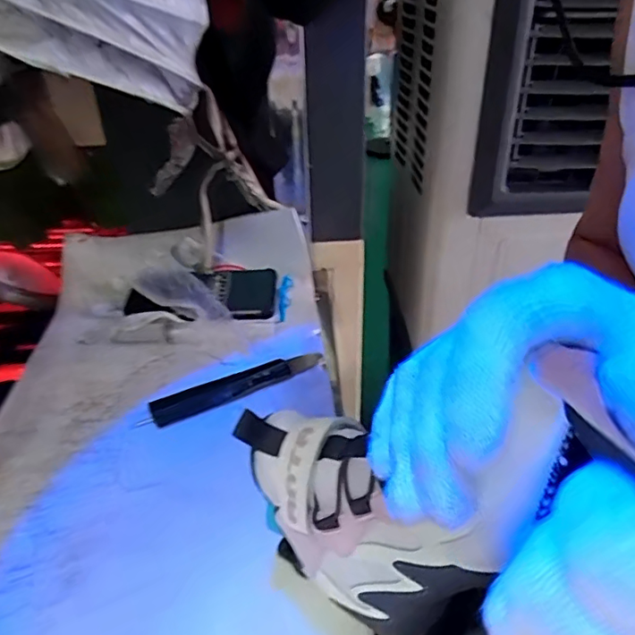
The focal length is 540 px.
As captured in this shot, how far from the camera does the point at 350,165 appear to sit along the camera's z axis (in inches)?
26.18

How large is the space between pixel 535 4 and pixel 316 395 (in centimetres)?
51.7

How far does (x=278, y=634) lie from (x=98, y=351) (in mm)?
342

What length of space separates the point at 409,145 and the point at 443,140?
195mm

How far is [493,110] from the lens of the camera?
68.8 centimetres

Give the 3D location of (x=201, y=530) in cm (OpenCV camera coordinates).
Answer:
(-8.3, 15.2, 38.4)

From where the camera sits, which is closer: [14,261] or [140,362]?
[140,362]

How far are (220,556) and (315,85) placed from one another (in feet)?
1.496

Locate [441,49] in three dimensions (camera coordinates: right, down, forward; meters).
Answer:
(0.161, -0.348, 0.701)

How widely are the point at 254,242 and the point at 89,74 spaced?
0.921 feet

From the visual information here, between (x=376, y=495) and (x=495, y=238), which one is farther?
(x=495, y=238)

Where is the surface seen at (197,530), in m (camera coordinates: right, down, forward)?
(-0.086, 0.152, 0.385)

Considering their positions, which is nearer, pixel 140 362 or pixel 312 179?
pixel 140 362

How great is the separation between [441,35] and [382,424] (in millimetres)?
631

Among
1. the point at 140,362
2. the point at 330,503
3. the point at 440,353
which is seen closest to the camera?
the point at 440,353

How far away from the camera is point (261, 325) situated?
0.579 metres

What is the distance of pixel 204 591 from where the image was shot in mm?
347

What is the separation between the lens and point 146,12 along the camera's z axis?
38.9 centimetres

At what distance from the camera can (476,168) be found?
2.408 feet

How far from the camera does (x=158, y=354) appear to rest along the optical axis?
0.547m

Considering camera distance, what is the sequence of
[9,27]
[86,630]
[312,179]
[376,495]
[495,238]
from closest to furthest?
[376,495] → [86,630] → [9,27] → [312,179] → [495,238]

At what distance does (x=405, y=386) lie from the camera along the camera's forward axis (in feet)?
0.725

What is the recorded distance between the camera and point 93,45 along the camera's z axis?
38.0cm
